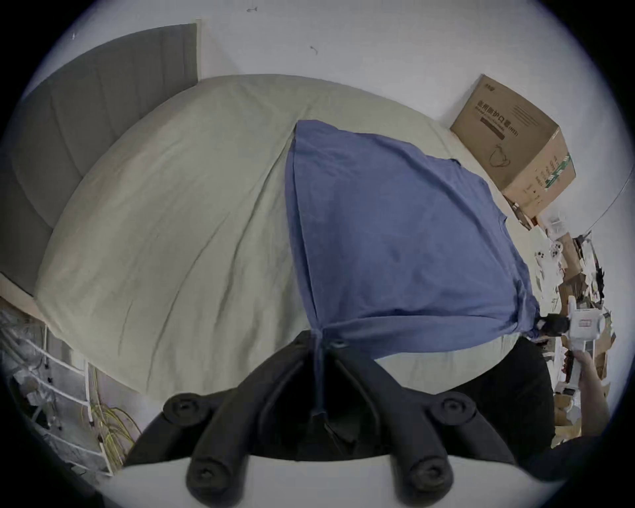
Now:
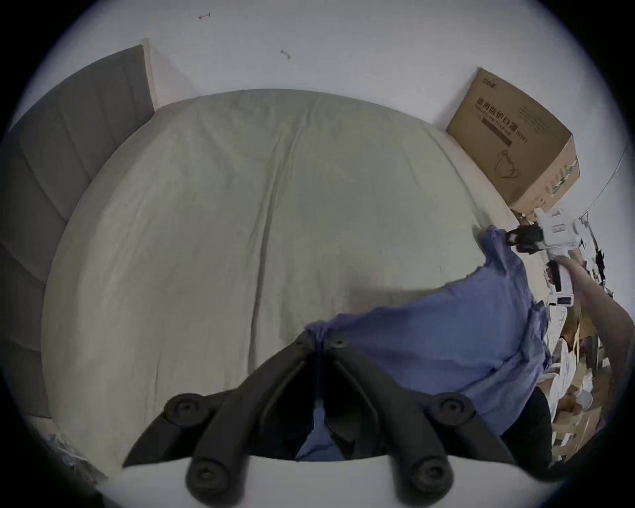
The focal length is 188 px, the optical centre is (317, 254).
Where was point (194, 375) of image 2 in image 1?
[220, 194]
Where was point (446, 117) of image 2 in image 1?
[449, 116]
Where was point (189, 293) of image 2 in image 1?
[233, 156]
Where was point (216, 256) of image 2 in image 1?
[256, 143]
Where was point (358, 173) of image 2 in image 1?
[359, 127]
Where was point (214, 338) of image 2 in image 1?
[245, 175]
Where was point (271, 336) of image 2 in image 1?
[285, 178]
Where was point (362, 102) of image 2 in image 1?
[375, 95]
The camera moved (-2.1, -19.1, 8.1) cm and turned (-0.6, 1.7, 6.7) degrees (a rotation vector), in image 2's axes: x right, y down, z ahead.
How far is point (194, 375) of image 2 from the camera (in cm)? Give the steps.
Match in image 1: (220, 194)
Lens distortion: too large to triangulate
Estimated depth ≈ 13.8 cm
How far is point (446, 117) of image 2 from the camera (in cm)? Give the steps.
Match in image 1: (449, 116)
Lens distortion: too large to triangulate
Estimated depth ≈ 70.0 cm
